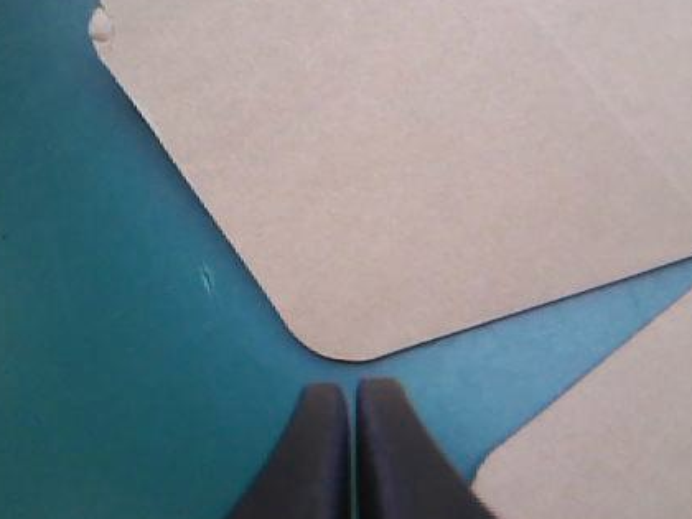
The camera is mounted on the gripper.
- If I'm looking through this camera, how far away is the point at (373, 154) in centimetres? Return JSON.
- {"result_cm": 21.3}
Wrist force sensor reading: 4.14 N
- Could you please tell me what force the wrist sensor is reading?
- The wrist force sensor reads 4.14 N.
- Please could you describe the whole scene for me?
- A large, flat tan piece with a rounded corner lies on a blue-green surface, and part of another similar piece shows at the lower right. The surface has a small scuff mark to the left of the large piece. Two dark gripper fingers reach in from the bottom edge, close together.
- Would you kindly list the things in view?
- Two flat tan pieces, a blue-green surface and dark gripper fingers are in view.
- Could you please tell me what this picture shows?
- The picture shows two flat, tan pieces that look like cardboard lying on a blue-green surface, with the dark tips of a gripper at the bottom edge.
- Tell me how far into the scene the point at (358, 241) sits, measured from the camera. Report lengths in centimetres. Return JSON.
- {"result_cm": 20.7}
